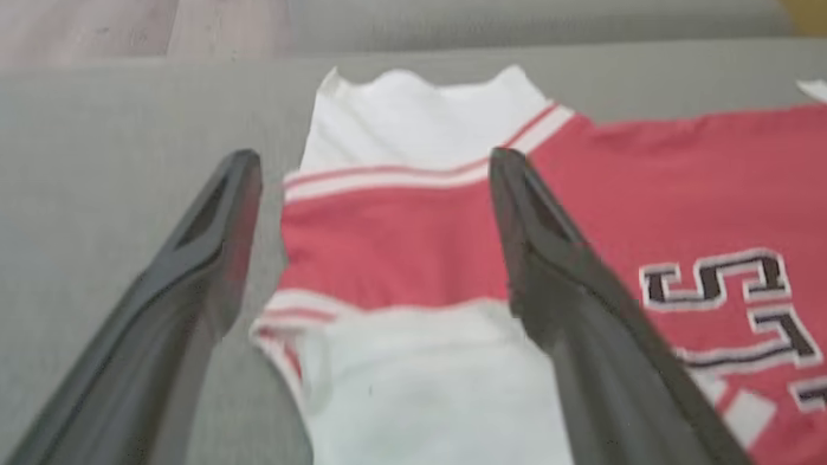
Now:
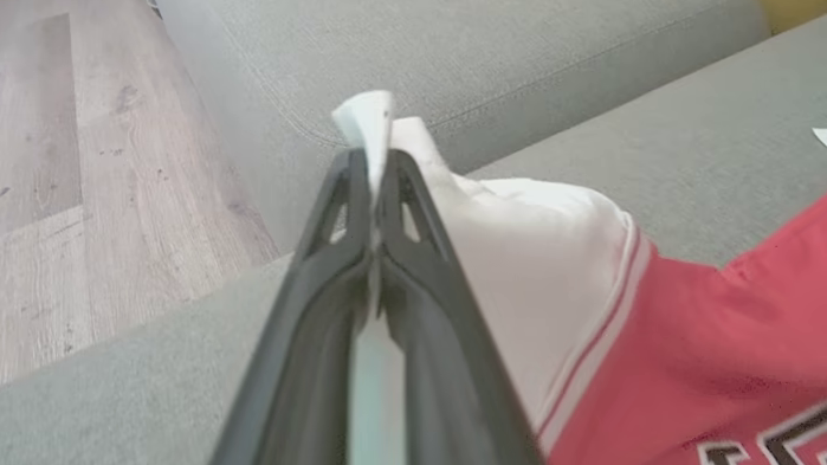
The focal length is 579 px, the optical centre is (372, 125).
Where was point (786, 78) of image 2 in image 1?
[748, 48]
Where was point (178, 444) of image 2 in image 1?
[200, 95]
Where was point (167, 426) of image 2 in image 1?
[197, 88]
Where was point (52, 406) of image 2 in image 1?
[126, 71]
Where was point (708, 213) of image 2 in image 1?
[618, 85]
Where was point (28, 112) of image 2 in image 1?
out of view
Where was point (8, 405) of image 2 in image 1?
[97, 68]
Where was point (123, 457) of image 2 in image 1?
[164, 93]
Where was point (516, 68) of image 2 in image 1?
[544, 3]
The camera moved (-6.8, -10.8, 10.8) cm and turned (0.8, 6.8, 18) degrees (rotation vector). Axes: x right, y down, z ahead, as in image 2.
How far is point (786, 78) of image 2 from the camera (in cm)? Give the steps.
In image 1: (748, 48)
Lens distortion: too large to triangulate
Depth ≈ 39.2 cm
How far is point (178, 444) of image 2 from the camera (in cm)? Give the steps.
In image 1: (200, 95)
Lens distortion: small
With the camera's turn undone = (200, 95) rotated by (-0.8, -6.8, -18) degrees = (124, 170)
Shift in y = 170 − 444 = -274 px
Pixels from centre = 170 − 125 = 45 px
Depth = (focal length × move down − pixels from centre × move ahead) ÷ shift = (579 × (-10.8) − 45 × 10.8) ÷ (-274) = (-6253.2 − 486) ÷ (-274) = -6739.2 ÷ (-274) = 24.6 cm
